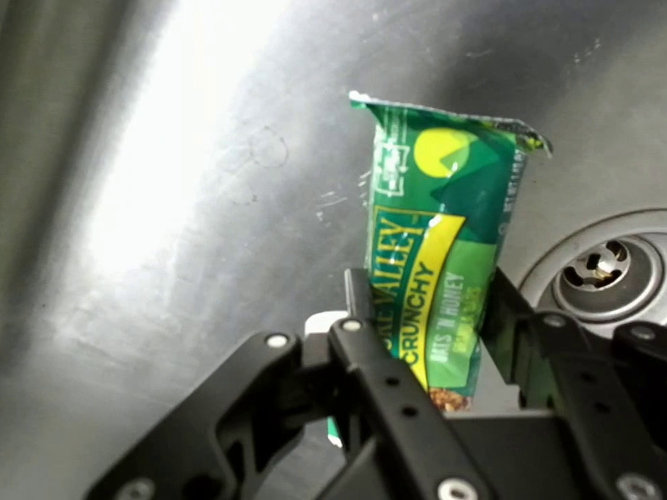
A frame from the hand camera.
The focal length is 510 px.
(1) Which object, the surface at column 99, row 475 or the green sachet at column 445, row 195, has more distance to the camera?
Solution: the surface at column 99, row 475
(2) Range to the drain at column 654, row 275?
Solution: 0.222 metres
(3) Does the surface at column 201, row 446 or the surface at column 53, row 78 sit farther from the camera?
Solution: the surface at column 53, row 78
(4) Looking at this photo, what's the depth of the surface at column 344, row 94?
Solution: 0.190 metres
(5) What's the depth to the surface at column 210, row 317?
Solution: 0.242 metres
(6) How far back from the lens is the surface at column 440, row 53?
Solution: 0.181 metres
